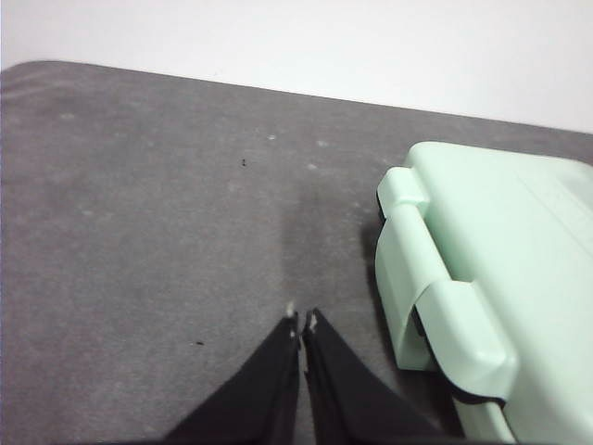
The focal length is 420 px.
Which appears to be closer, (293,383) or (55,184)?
(293,383)

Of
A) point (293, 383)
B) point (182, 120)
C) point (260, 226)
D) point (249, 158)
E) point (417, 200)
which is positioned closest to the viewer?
point (293, 383)

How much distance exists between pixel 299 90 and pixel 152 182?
0.365 m

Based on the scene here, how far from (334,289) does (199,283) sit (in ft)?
0.314

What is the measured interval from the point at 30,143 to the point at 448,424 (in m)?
0.437

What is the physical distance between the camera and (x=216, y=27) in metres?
0.622

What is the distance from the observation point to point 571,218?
0.262 meters

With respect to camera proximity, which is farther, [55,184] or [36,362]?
[55,184]

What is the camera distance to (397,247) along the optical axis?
257mm

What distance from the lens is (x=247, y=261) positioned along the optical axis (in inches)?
12.53

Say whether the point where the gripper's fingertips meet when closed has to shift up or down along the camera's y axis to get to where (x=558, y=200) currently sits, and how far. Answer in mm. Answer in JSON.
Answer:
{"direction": "up", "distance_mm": 44}

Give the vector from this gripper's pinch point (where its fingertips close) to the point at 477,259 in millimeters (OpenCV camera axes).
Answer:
(89, -11, 95)

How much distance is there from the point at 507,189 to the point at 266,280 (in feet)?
0.582

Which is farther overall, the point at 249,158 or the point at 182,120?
the point at 182,120

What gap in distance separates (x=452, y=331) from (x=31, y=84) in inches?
23.34

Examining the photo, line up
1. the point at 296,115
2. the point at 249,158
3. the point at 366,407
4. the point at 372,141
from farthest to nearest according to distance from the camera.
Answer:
the point at 296,115, the point at 372,141, the point at 249,158, the point at 366,407

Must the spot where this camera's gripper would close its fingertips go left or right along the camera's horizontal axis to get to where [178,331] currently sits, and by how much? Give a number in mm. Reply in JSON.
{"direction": "left", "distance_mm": 77}

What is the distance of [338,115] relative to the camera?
2.052ft

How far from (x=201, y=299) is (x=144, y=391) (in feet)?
0.233

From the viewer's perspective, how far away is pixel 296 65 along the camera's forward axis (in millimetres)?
658

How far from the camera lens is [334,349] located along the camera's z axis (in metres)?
0.094

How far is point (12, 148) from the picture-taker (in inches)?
15.86

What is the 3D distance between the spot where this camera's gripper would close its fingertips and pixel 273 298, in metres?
0.171

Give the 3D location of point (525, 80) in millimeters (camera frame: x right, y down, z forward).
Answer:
(360, -231, 685)

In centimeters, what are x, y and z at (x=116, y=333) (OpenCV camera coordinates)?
(-11.0, 6.5, 24.9)

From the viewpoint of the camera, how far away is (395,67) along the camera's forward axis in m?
0.666

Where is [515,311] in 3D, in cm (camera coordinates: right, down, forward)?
(9.3, 3.9, 18.5)
